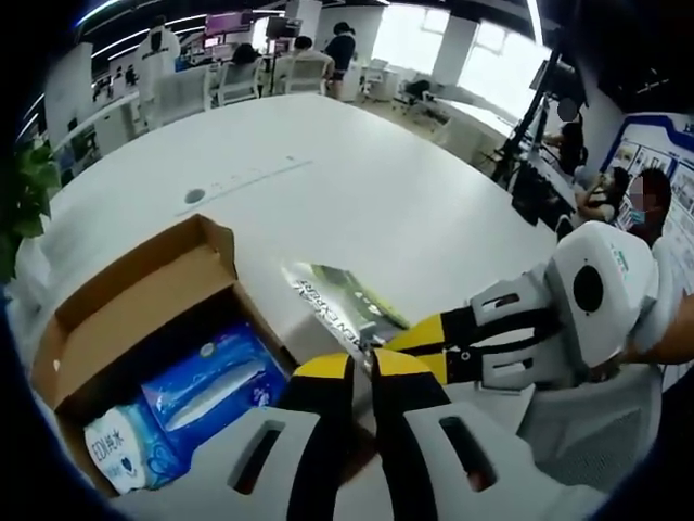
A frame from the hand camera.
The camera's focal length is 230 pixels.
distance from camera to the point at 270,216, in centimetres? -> It's roughly 32.3 centimetres from the lens.
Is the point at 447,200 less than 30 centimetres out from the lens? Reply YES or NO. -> NO.
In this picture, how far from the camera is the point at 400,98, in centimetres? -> Around 370.0 centimetres.
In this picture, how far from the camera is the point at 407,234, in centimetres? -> The point at 407,234 sits about 35.4 centimetres away.
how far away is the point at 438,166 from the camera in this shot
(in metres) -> Roughly 0.557 metres from the viewpoint.
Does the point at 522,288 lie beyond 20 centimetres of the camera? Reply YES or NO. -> NO.
